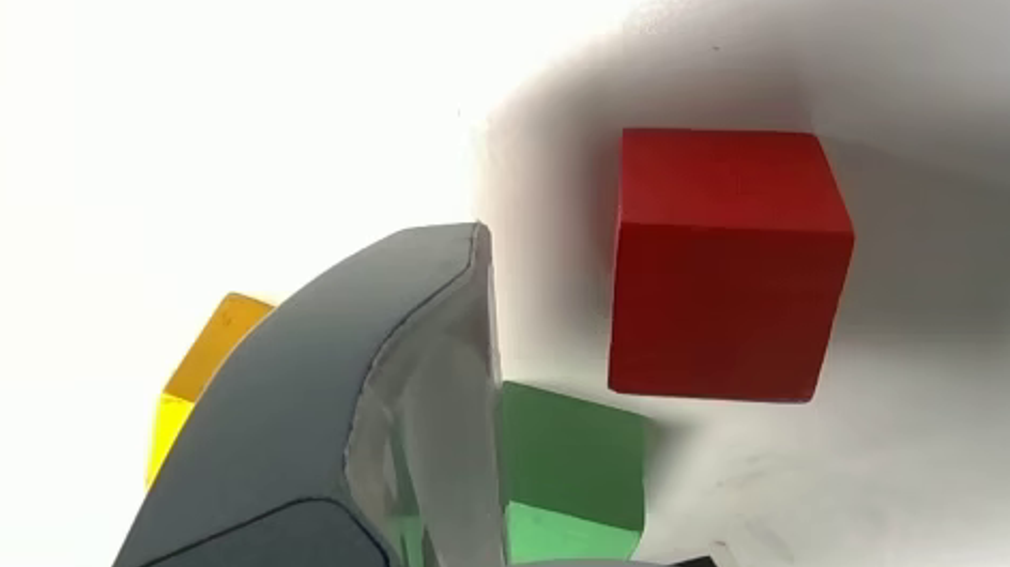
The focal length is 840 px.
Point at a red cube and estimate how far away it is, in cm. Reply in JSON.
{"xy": [735, 227], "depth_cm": 14.5}
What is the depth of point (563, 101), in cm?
17.6
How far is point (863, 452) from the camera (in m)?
0.221
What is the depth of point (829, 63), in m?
0.164
